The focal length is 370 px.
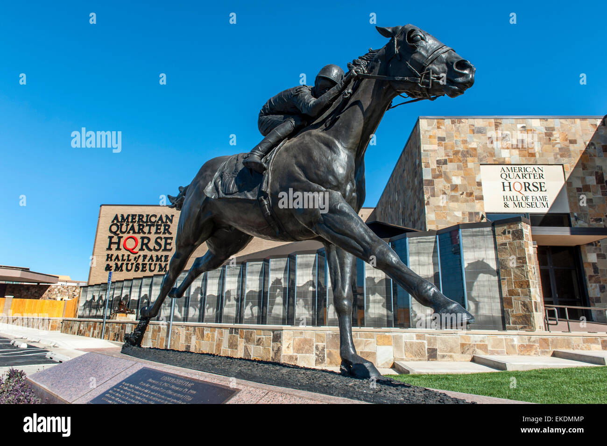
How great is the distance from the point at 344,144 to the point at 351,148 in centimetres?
7

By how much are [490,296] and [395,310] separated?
139 inches

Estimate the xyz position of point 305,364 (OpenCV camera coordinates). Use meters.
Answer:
(0.06, 3.82, 9.94)

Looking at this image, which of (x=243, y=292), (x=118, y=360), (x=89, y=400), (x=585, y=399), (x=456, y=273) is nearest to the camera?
(x=89, y=400)

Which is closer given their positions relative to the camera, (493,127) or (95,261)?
(493,127)

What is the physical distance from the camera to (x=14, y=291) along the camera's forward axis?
41469 mm

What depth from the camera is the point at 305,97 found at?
11.9 feet

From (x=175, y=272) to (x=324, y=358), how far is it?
6478 mm

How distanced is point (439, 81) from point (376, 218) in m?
37.3

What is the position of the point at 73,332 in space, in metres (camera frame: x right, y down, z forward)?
(-13.03, 6.19, 20.91)

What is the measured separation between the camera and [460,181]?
65.9ft

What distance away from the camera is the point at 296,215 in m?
3.23

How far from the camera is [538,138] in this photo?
2061 centimetres

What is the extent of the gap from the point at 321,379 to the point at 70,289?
162 feet

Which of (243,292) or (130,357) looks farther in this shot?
(243,292)

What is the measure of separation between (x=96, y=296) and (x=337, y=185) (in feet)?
97.9

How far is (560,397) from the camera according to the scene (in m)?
5.27

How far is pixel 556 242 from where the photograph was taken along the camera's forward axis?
772 inches

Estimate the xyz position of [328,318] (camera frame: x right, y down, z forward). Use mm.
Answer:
(1050, 4079, 15797)

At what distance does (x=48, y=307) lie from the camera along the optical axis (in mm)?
30719

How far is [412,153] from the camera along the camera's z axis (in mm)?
22672

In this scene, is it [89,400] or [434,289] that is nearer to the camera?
[434,289]

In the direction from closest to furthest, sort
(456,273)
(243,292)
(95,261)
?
1. (456,273)
2. (243,292)
3. (95,261)
